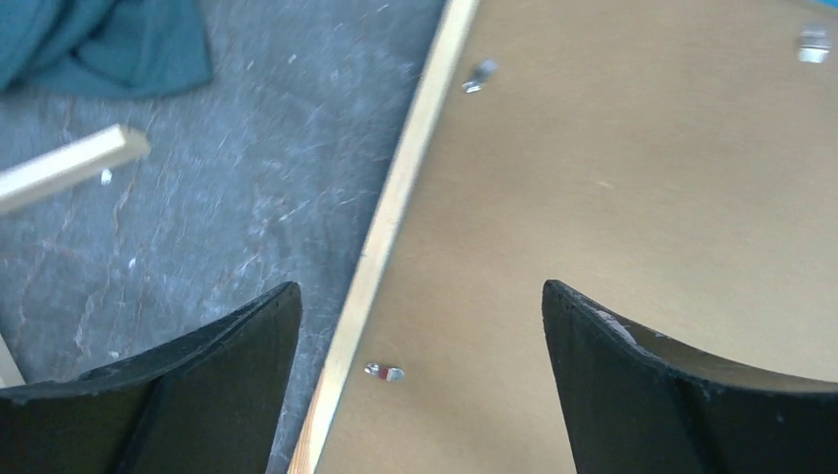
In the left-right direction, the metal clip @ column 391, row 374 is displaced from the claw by 1.8 cm to the left.
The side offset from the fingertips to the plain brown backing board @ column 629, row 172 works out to 12.4 cm to the right.
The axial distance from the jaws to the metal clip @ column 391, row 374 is 1.9 cm.
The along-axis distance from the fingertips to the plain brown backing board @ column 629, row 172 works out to 11.0 cm.
